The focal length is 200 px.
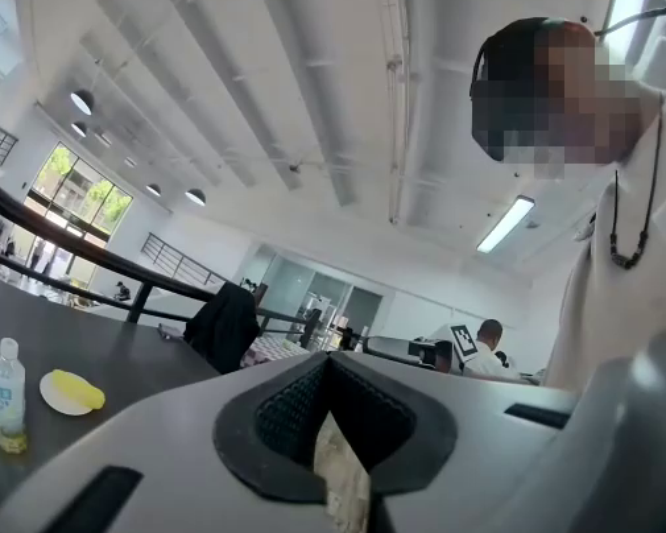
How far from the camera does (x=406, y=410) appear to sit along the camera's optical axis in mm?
63

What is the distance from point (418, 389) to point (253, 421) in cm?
6.4

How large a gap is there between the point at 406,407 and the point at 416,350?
25.8 centimetres

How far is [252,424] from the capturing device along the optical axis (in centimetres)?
5.4

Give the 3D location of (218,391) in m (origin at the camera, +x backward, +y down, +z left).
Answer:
(-0.066, 0.050, 0.045)

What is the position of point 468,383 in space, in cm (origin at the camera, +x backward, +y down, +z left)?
(-7.3, 5.3, -6.1)

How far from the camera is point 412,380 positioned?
0.263 feet

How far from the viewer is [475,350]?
298 mm

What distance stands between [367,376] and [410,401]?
2.4 cm

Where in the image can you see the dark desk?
(133,360)

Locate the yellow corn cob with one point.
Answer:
(77, 388)

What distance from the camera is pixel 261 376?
8.1cm

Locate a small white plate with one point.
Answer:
(54,403)

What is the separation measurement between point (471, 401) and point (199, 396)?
0.344ft

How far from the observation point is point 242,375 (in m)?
0.080

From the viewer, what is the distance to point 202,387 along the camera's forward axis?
0.066m

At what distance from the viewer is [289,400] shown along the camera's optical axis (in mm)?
77
